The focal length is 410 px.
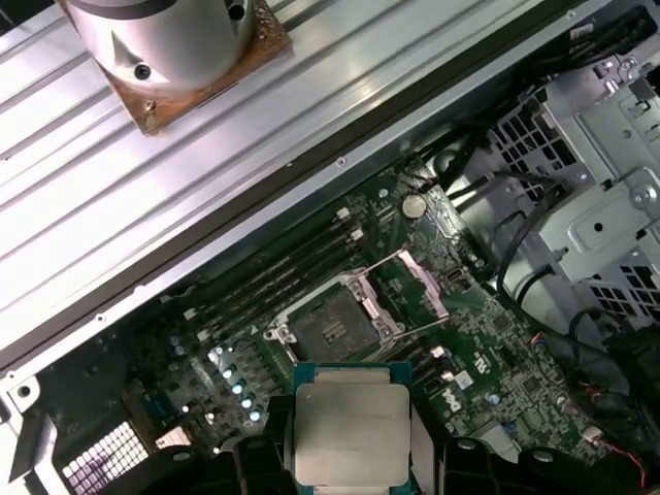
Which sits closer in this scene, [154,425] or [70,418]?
[70,418]

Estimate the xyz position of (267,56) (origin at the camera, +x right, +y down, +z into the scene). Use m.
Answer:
(-0.055, -0.177, 0.368)

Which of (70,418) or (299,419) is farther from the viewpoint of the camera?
(70,418)

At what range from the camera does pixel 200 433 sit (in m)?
0.336

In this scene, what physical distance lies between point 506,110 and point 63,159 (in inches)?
15.17

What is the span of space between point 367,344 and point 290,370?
0.068 meters

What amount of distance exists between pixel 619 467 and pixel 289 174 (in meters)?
0.360

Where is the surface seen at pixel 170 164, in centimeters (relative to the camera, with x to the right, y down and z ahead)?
(-14.3, -7.9, 37.1)

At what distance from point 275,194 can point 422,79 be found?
0.298 ft

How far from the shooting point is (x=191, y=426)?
1.086ft

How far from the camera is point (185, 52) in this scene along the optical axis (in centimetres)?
31.7

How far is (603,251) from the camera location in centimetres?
26.7

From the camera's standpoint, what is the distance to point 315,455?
150mm

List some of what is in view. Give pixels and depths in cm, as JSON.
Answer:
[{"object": "socket", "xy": [332, 327], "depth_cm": 34.2}]

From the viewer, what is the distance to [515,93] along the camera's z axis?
30.6 cm

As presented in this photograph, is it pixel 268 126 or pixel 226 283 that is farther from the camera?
pixel 268 126

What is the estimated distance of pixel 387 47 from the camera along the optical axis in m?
0.377

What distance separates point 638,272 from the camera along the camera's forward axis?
285 millimetres
